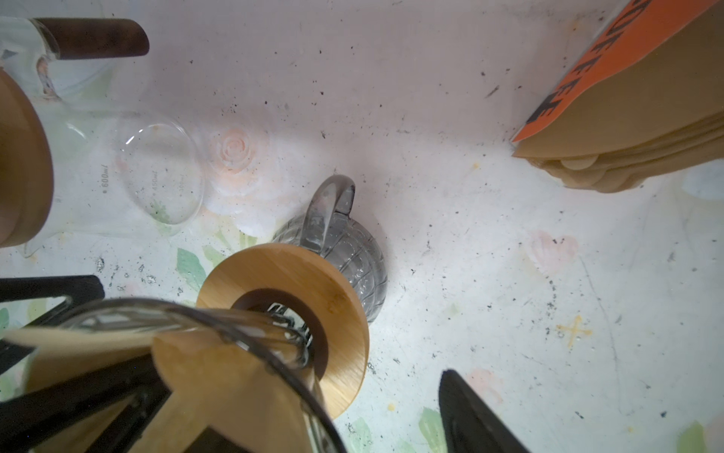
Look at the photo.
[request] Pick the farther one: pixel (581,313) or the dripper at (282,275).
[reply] Pixel (581,313)
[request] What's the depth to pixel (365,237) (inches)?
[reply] Roughly 8.0 in
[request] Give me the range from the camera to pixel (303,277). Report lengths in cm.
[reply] Roughly 12.6 cm
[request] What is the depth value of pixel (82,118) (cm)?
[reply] Roughly 26.3 cm
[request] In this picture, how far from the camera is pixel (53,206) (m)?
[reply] Roughly 0.292 m
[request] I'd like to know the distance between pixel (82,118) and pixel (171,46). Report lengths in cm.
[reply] Roughly 12.9 cm
